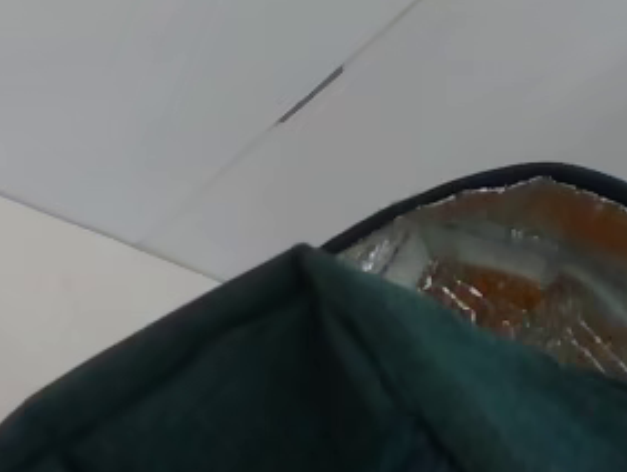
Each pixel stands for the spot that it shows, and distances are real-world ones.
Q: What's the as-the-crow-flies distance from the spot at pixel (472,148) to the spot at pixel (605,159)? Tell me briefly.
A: roughly 190 mm
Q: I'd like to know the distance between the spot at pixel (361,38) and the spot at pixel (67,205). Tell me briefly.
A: Approximately 161 mm.
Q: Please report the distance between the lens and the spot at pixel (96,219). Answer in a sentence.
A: Its depth is about 662 mm.
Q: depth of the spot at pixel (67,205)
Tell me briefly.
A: Roughly 637 mm from the viewpoint.
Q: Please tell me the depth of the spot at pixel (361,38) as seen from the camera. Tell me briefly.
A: Close to 654 mm.
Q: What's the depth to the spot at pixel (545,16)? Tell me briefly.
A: 745 mm from the camera.
